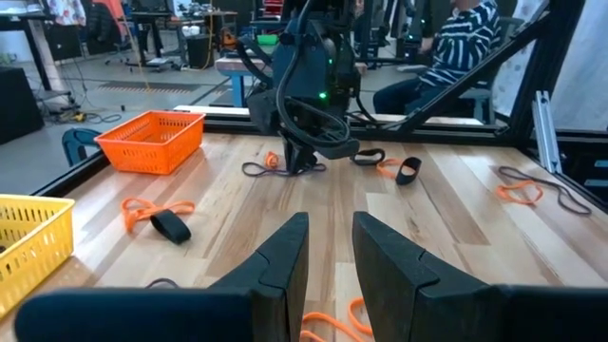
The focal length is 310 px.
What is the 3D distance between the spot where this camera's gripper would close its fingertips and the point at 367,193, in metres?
0.339

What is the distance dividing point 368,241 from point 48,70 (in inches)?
200.61

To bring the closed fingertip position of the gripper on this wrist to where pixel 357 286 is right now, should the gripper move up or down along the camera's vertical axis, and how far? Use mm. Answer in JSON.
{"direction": "down", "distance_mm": 87}

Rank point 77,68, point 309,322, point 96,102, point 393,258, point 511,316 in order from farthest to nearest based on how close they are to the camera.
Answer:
point 77,68, point 96,102, point 309,322, point 393,258, point 511,316

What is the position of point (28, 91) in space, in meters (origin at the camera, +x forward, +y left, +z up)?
(2.843, 2.586, 0.764)

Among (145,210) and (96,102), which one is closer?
(145,210)

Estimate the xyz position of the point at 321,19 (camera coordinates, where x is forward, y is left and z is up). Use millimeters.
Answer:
(339, -17, 170)

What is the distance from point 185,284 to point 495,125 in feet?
2.129

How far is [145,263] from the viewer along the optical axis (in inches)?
12.04

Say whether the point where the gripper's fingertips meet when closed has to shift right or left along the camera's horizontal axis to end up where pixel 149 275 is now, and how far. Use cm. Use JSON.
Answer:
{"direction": "left", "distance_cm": 16.0}

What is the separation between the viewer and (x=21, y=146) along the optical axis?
8.614ft

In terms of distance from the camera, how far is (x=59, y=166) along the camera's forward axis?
2327 mm

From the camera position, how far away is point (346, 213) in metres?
0.395

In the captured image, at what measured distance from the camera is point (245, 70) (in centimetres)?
162.2

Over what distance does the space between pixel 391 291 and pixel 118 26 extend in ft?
19.719

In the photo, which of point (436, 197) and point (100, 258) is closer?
point (100, 258)

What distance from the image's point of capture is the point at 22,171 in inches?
88.02

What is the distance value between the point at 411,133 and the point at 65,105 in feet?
13.934

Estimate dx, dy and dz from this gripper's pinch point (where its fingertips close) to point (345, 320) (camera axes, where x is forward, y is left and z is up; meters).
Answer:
(0.146, -0.023, -0.103)

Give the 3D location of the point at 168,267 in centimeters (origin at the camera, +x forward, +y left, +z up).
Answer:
(30.3, 13.6, -9.3)

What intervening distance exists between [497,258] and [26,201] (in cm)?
48.6

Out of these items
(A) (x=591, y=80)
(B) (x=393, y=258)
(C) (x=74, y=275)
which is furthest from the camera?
(A) (x=591, y=80)

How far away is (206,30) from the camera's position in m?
5.407

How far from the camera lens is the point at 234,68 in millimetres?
1623

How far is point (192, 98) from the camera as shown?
3.966 m

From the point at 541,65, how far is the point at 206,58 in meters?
5.655

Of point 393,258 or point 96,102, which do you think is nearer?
point 393,258
